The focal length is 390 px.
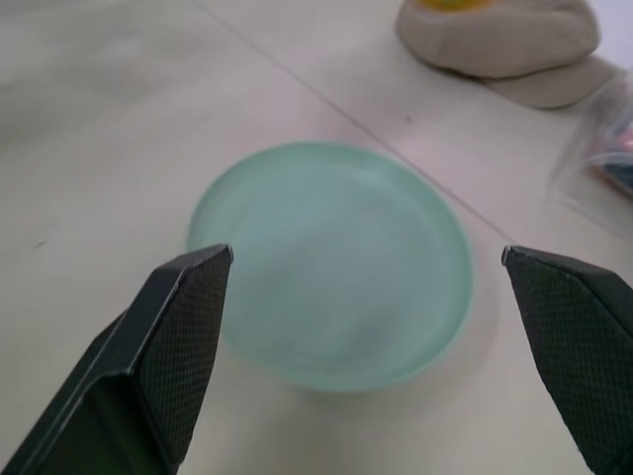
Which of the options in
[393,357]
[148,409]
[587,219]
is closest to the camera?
[148,409]

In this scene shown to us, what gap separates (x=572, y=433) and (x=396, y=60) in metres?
0.454

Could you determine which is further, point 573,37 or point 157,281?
point 573,37

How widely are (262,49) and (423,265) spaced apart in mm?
314

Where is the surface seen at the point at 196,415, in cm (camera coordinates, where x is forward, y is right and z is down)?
(7.7, -2.3, 3.5)

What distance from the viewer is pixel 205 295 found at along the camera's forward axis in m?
0.082

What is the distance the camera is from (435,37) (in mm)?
403

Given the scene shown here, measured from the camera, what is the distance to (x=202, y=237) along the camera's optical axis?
26.4 centimetres

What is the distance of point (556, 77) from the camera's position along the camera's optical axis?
423 mm

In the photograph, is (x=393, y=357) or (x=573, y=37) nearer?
(x=393, y=357)

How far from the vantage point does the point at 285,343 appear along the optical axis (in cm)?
22.8

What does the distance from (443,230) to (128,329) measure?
26.5 cm

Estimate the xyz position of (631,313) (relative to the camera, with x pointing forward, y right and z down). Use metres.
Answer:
(0.064, 0.053, 0.013)

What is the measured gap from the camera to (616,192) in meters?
0.361

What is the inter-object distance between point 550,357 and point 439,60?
40.4cm

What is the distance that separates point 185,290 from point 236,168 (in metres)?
0.231

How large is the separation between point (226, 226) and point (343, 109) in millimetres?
190

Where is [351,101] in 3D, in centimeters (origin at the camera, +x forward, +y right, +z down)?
(39.8, 4.1, -13.8)

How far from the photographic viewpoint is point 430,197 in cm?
30.5

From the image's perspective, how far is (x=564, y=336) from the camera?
7.8cm

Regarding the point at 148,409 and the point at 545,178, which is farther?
the point at 545,178

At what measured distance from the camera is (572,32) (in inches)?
15.36

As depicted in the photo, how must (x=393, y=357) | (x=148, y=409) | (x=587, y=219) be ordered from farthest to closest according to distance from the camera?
(x=587, y=219), (x=393, y=357), (x=148, y=409)
